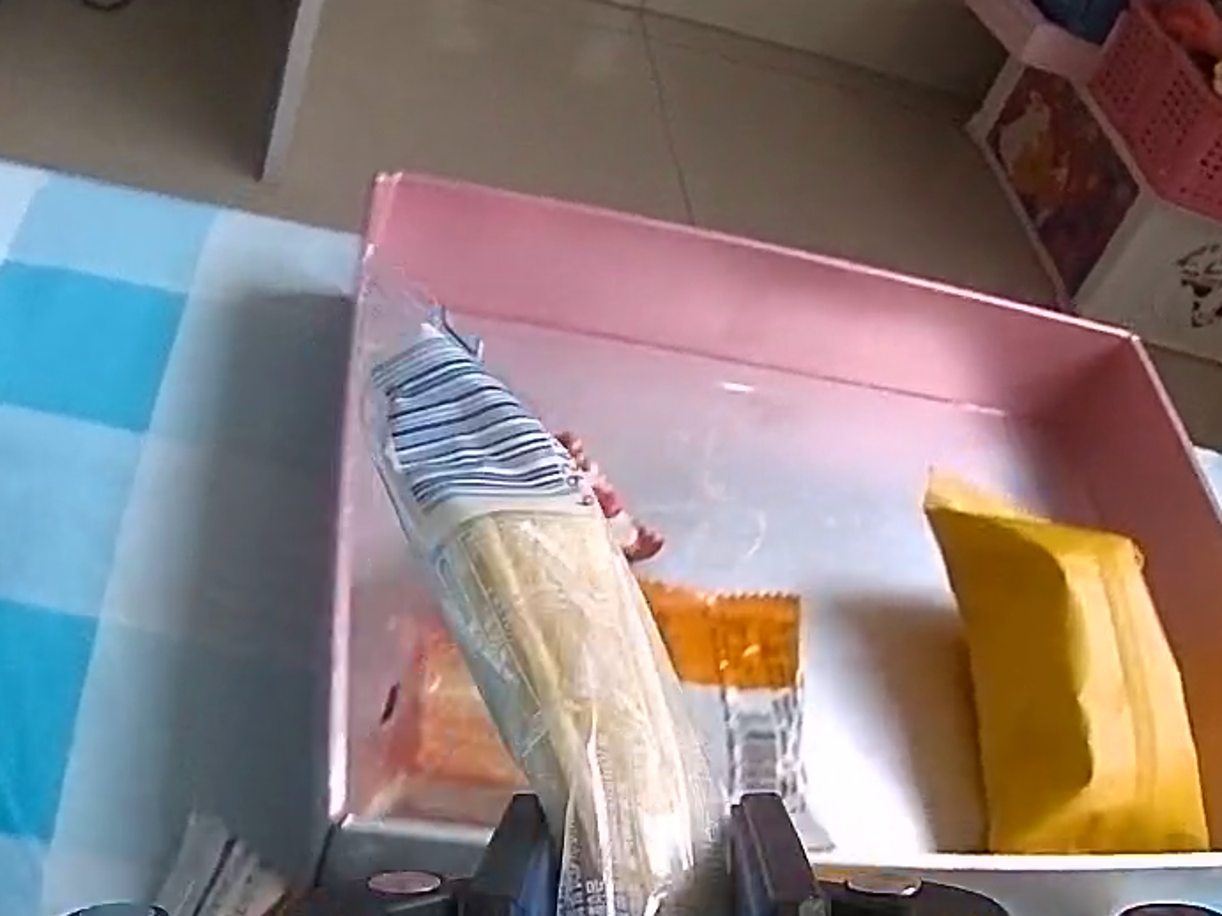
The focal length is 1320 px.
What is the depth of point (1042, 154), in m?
1.22
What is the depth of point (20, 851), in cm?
23.5
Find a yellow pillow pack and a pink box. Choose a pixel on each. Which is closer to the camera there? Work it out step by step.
Yellow pillow pack: at (1072, 671), depth ≈ 30.9 cm
Pink box: at (766, 407), depth ≈ 39.9 cm
Comparison: 30.9 < 39.9
Closer: yellow pillow pack
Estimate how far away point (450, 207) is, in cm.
35.4
